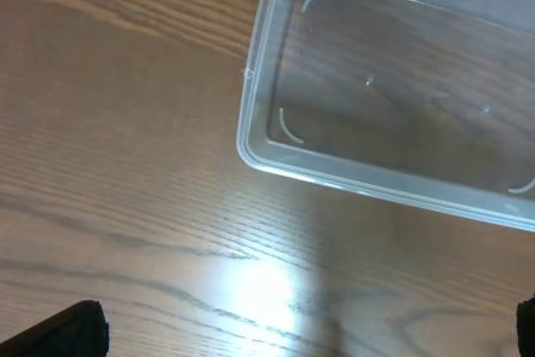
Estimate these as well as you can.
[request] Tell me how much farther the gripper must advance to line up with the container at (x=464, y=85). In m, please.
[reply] about 0.319m
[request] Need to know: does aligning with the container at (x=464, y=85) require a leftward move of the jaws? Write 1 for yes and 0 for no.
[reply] 0
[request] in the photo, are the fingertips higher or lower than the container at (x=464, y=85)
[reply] lower
